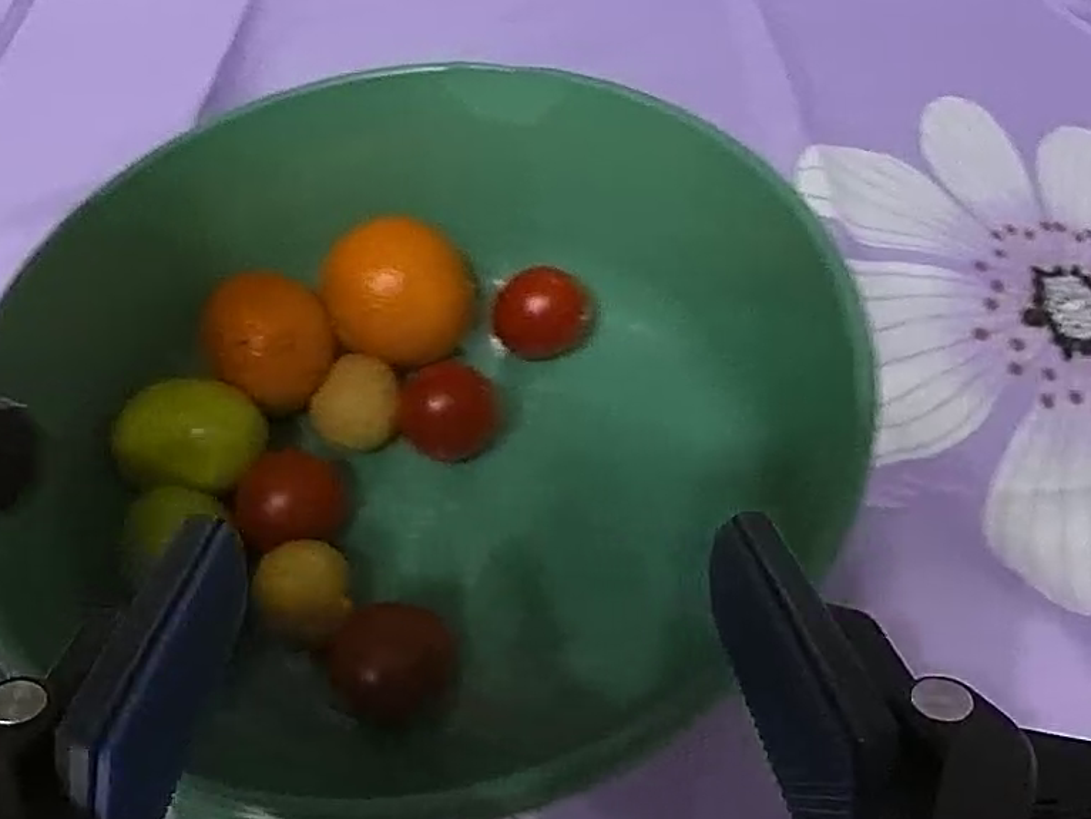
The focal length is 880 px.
Input: If a scanner swept across the photo starting from its right edge, which would it reach first, the yellow-green fruit @ (191, 430) or the red tomato @ (445, 412)?
Output: the red tomato
Input: If the photo were rotated a quarter turn clockwise, would the green bowl @ (721, 386) end up nearer the top or bottom?
Output: bottom
Input: Which side of the yellow-green fruit @ (191, 430), left or right as the camera sees it, would you poke so that it slides closer to the red tomato @ (445, 412)?
Output: left
